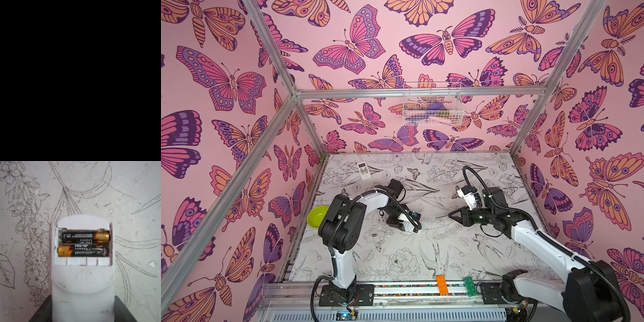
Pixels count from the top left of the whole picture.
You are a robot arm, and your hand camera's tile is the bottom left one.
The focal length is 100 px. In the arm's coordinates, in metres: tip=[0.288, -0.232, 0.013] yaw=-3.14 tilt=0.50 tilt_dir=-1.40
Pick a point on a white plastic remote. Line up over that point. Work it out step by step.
White plastic remote: pixel (82, 281)
Spot straight below the gripper: (81, 302)
Gap right in the image ≈ 0.002 m
Gap up in the image ≈ 0.023 m
Image right, in the arm's axes = (cos(yaw), sin(yaw)) = (cos(-3.14), sin(-3.14)) = (-1.000, -0.002)
Image up, in the arm's axes = (-sin(yaw), cos(yaw)) = (0.002, -1.000)
Move = gap right × image right + gap up × image up = 0.002 × (-1.000, -0.002) + 0.023 × (0.002, -1.000) = (-0.002, -0.023) m
Target = tip + move = (0.288, -0.232) + (-0.002, -0.023) = (0.286, -0.255) m
Distance to move = √((-0.002)² + (-0.023)²) = 0.023 m
Already lined up (within 0.02 m)? 0.023 ≥ 0.02, so no
